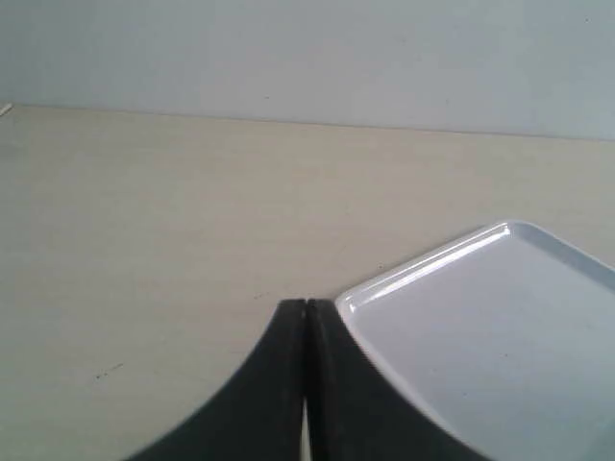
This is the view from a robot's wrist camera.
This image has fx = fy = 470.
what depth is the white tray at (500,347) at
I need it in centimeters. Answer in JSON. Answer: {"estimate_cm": 35.8}
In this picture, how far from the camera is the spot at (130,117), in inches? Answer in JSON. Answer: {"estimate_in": 26.2}
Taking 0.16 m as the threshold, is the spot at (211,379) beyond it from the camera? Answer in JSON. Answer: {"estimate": true}
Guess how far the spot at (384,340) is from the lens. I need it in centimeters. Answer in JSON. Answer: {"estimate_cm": 35.6}
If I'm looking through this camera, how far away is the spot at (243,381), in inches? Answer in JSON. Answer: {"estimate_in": 3.1}
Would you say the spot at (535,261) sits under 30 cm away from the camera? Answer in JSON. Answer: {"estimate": false}
